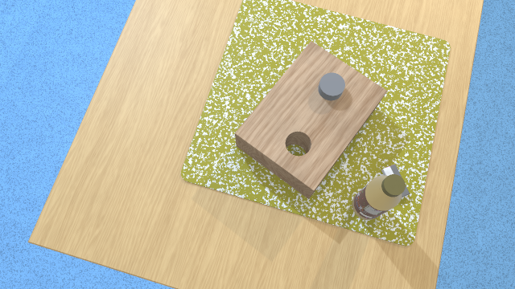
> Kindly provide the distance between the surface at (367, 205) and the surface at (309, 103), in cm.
19.4
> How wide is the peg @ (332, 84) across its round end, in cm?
4.3
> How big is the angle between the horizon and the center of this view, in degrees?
72
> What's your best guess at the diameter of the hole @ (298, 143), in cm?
4.2
